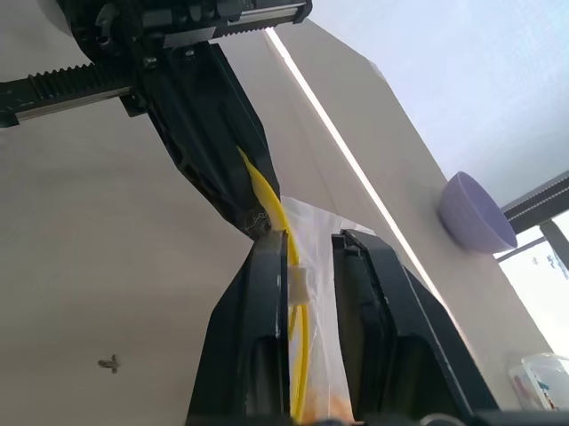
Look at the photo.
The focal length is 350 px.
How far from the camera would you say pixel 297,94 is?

The camera is 17.4in from pixel 297,94.

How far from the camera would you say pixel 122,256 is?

The camera is 7.1in from pixel 122,256.

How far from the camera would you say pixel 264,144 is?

The camera is 5.2in from pixel 264,144.

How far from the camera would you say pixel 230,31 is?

The camera is 5.2in from pixel 230,31.

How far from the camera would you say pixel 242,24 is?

The camera is 5.2in from pixel 242,24.

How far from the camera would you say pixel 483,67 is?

The camera is 31.0in from pixel 483,67.

